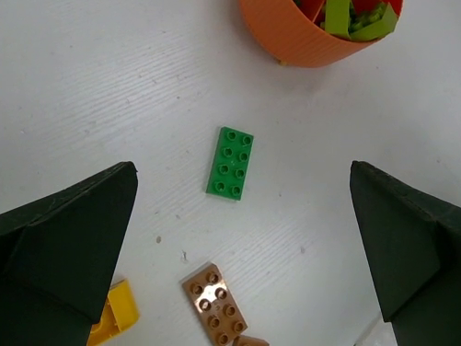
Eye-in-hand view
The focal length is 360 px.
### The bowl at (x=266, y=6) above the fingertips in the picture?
Yes.

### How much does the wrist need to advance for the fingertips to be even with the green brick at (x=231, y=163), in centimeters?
About 10.6 cm.

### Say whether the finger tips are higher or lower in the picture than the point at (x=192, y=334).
Higher.

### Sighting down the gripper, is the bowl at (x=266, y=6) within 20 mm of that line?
No.

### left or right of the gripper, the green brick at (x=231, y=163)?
Left.

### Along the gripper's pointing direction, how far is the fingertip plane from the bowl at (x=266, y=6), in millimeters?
About 199 mm.

